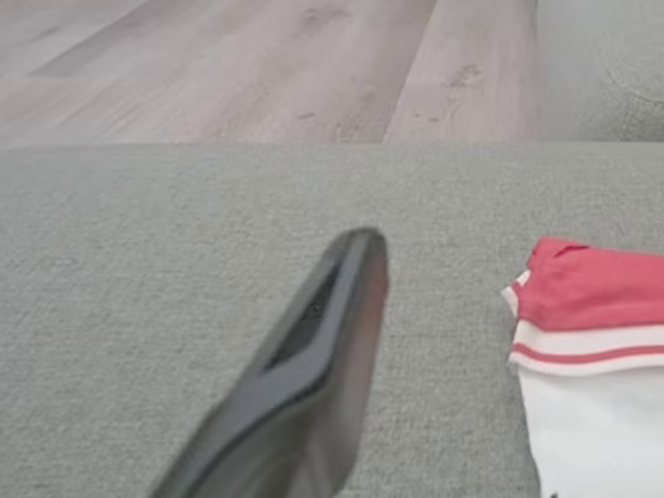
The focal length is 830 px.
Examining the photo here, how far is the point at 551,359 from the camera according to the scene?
0.819 feet

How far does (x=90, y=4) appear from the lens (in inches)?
85.64

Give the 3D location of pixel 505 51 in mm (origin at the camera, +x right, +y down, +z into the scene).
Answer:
(359, -418, 1715)

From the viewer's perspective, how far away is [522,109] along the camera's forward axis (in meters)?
1.444

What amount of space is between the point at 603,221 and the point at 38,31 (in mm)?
1881

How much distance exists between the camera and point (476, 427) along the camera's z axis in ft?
0.829

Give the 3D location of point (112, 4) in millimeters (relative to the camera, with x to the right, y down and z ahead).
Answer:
(-520, -601, 2170)

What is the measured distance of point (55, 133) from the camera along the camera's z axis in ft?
4.816

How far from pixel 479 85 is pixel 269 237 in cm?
126.8

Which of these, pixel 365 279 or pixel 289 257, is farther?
pixel 289 257

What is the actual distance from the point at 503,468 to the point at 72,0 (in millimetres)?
2192

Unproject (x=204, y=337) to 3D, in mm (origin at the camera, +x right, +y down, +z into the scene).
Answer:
(-42, 30, 310)

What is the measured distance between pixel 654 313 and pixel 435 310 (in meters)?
0.085

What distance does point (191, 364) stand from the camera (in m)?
0.300

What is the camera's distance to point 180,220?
39.8cm

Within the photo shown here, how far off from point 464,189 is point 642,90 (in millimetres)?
302

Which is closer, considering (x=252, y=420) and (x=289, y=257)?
(x=252, y=420)

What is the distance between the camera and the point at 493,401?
260 mm

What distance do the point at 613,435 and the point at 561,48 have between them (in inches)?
28.76

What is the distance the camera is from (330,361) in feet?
0.278
